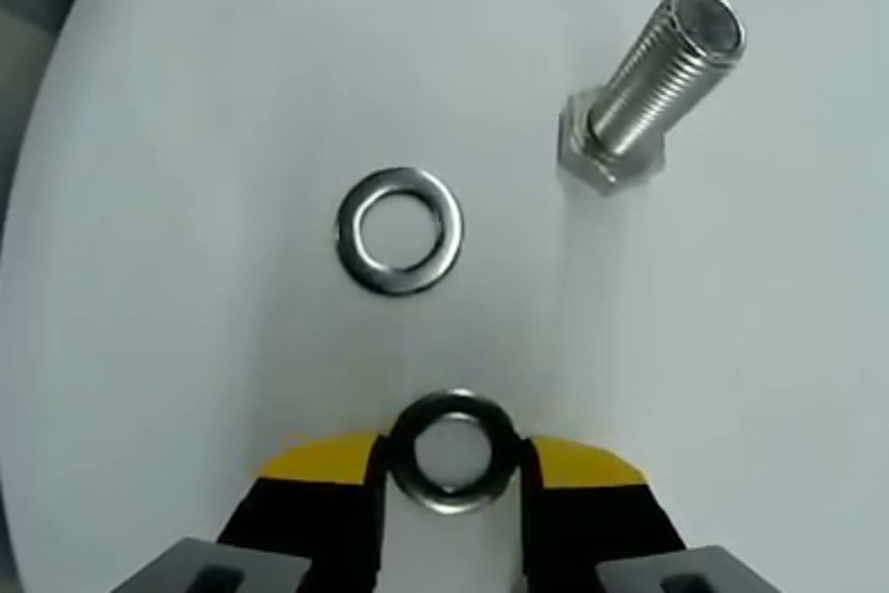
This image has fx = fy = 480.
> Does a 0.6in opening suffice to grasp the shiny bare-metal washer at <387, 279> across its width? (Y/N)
N.
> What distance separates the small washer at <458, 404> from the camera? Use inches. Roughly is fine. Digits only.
5
